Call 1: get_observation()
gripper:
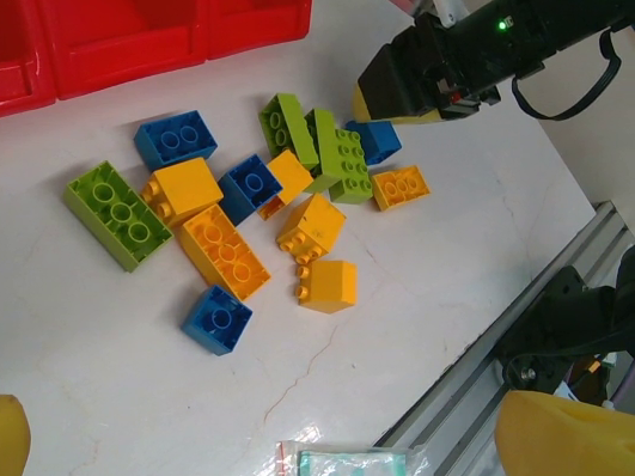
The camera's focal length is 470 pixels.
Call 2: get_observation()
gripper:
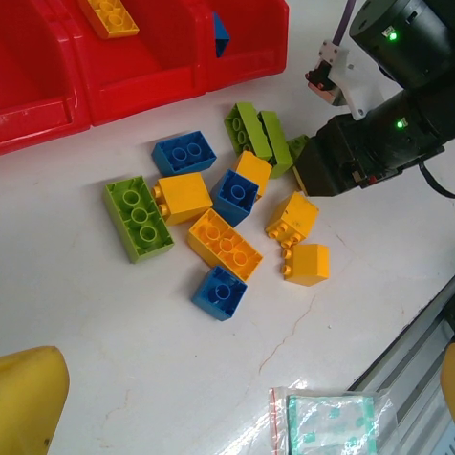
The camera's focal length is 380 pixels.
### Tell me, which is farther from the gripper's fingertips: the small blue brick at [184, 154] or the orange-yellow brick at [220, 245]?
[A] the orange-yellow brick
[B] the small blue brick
B

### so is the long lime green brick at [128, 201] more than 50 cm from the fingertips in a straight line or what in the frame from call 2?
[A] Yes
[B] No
B

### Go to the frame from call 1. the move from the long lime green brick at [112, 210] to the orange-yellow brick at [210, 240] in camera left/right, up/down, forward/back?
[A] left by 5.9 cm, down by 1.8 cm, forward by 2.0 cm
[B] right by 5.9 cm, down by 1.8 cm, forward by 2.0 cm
B

